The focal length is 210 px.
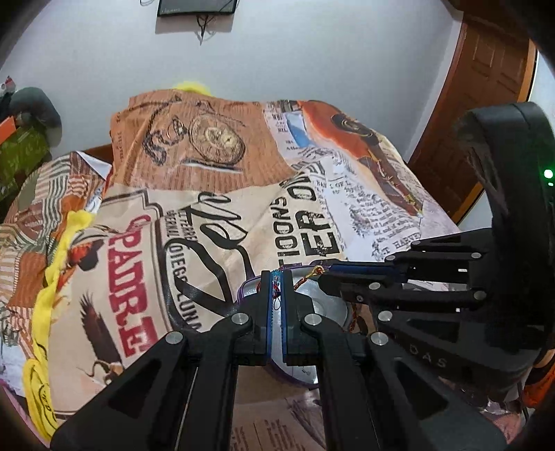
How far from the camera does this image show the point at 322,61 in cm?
104.8

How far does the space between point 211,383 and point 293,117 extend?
2.227 ft

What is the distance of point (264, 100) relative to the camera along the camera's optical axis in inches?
46.00

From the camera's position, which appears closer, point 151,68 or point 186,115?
point 186,115

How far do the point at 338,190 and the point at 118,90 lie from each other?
1288 millimetres

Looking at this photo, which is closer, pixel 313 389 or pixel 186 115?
pixel 313 389

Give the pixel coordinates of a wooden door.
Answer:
(486, 87)

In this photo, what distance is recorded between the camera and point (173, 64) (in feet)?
2.649

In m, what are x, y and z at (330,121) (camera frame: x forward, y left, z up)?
(0.588, -0.160, 0.314)

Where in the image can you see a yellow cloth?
(52, 278)

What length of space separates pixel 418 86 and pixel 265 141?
1852mm

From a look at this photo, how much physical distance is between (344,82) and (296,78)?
37.3 cm

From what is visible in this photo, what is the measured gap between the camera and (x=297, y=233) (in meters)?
0.230

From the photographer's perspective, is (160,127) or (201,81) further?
(201,81)

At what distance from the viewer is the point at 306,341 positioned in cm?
7.0

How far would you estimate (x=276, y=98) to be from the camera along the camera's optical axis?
1.182 metres

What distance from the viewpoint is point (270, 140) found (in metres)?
0.510

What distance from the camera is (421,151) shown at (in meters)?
1.701

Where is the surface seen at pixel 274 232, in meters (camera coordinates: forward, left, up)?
(0.226, 0.004, -0.009)
